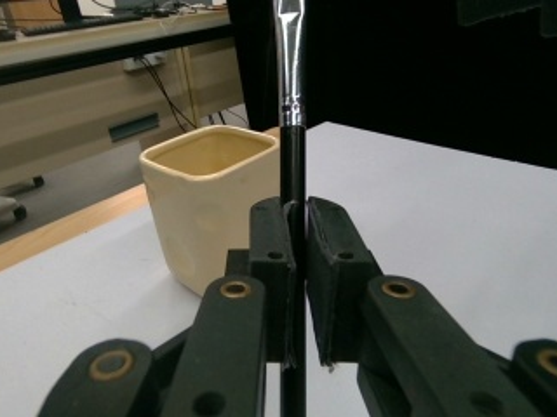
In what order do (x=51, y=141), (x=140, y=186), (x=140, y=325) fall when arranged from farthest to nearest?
1. (x=51, y=141)
2. (x=140, y=186)
3. (x=140, y=325)

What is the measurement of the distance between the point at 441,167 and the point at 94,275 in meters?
0.39

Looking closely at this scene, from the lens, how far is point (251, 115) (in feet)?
4.97

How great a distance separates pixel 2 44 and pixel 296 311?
142.0 centimetres

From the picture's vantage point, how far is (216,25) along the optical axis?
1288mm

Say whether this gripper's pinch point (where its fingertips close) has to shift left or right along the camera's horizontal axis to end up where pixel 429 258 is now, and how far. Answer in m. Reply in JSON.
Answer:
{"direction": "right", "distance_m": 0.119}

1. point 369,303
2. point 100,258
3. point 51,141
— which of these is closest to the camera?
point 369,303

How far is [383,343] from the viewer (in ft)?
0.21

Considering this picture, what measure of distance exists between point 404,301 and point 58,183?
7.268 ft

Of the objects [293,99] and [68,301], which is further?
[68,301]

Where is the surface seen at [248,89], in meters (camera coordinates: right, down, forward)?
(-0.119, -0.462, 1.459)

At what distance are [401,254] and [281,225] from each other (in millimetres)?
257

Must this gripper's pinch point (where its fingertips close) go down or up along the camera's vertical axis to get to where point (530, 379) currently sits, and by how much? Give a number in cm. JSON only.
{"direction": "down", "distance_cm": 1.7}

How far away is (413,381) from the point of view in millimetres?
55

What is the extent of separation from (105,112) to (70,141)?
0.540 ft

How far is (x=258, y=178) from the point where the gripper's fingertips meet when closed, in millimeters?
136

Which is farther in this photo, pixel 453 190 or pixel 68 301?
pixel 453 190

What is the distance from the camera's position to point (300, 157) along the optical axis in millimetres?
92

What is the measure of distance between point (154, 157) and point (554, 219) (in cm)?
34.5

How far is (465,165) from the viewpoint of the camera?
447mm

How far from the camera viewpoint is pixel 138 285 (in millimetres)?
307

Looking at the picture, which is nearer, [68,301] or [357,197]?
[68,301]

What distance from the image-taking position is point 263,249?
0.08 m

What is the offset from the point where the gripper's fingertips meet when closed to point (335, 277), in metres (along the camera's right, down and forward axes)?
(0.008, 0.006, -0.037)

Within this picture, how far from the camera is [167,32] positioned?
1191 mm

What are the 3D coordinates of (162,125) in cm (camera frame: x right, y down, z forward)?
(-47.9, -34.2, 153.6)

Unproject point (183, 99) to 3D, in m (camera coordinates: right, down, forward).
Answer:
(-0.394, -0.452, 1.546)
